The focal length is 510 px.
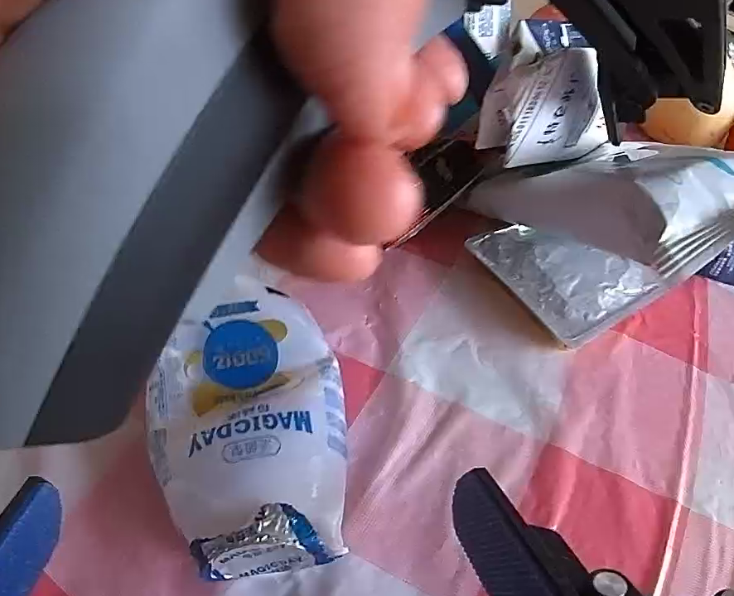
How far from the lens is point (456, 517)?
4.51 inches

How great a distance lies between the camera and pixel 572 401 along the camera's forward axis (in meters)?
0.154

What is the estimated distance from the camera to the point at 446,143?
213 mm

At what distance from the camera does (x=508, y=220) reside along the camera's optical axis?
0.661 ft

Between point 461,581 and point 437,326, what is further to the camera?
point 437,326

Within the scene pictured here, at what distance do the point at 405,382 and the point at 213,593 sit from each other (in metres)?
0.086

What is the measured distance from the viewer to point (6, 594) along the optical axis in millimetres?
69

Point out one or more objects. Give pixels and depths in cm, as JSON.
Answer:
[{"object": "white pouch", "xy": [248, 428], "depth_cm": 12.3}]

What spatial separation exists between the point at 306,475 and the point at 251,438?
1.8 cm

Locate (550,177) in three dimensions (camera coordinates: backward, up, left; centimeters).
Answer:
(-17.9, 4.5, -7.0)

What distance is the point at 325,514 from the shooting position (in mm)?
108

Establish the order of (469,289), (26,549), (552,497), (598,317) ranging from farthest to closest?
(469,289), (598,317), (552,497), (26,549)

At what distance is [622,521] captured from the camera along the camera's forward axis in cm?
12.4

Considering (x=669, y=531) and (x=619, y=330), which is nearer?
(x=669, y=531)

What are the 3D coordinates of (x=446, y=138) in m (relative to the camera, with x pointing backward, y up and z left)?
(-0.213, 0.069, -0.037)

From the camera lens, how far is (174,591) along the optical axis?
0.110 meters

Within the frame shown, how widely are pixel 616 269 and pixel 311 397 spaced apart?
5.02 inches
